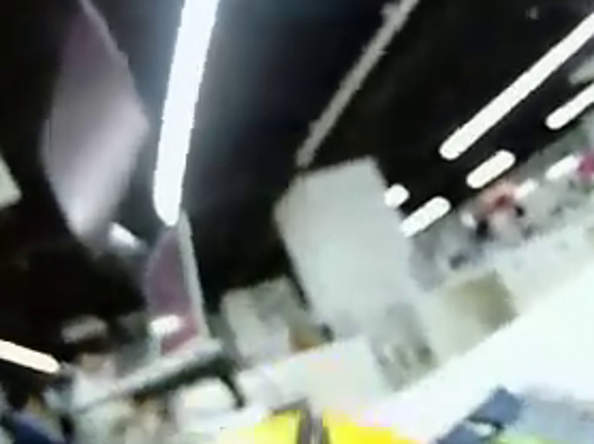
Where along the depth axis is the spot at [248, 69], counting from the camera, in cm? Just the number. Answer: 327
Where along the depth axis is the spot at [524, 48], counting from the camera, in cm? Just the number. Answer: 405
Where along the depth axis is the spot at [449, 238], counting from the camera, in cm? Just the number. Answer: 511
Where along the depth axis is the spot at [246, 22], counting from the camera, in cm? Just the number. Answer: 281
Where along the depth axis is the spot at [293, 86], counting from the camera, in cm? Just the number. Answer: 369
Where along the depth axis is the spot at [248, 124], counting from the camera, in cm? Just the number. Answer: 397
